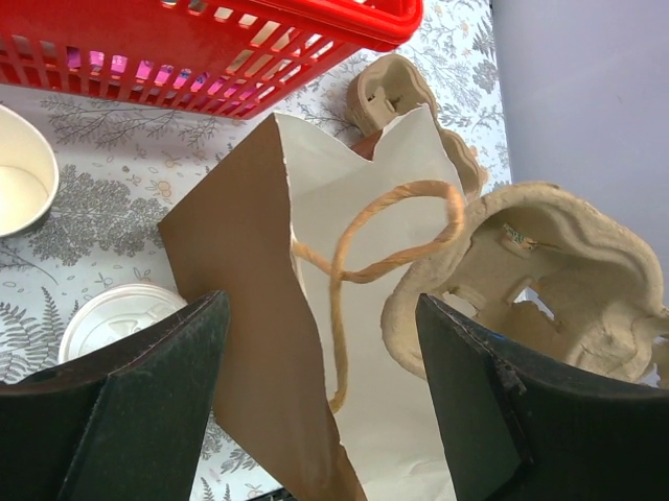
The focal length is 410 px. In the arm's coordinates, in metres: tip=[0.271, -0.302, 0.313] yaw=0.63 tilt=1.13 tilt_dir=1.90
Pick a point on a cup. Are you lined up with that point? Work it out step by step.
Cup: pixel (28, 167)
Going straight down, the gripper lands at: (164, 313)
Offset right in the picture: about -0.119 m
Offset up in the picture: about 0.117 m
Picture right, in the arm's axes = (cos(yaw), sin(yaw)) = (cos(0.63), sin(0.63)) = (0.808, 0.589)
Picture up, in the arm's axes = (-sin(yaw), cos(yaw)) = (-0.589, 0.808)
Move = offset right * picture right + offset up * picture up = -0.119 * (0.808, 0.589) + 0.117 * (-0.589, 0.808) = (-0.165, 0.024) m
Goal = tip + move = (0.271, -0.302) + (-0.165, 0.024) = (0.106, -0.278) m
Distance to move = sqrt((-0.165)^2 + 0.024^2) = 0.167 m
Lined up (within 0.02 m)? 0.167 >= 0.02, so no
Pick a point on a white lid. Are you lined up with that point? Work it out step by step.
White lid: pixel (123, 310)
Going straight down, the gripper lands at: (164, 313)
Offset right in the picture: about -0.049 m
Offset up in the picture: about 0.000 m
Picture right, in the arm's axes = (cos(yaw), sin(yaw)) = (cos(0.63), sin(0.63)) = (0.808, 0.589)
Picture up, in the arm's axes = (-sin(yaw), cos(yaw)) = (-0.589, 0.808)
Move = offset right * picture right + offset up * picture up = -0.049 * (0.808, 0.589) + 0.000 * (-0.589, 0.808) = (-0.040, -0.029) m
Goal = tip + move = (0.271, -0.302) + (-0.040, -0.029) = (0.231, -0.331) m
Distance to move = sqrt((-0.040)^2 + (-0.029)^2) = 0.049 m
Lined up (within 0.02 m)? 0.049 >= 0.02, so no
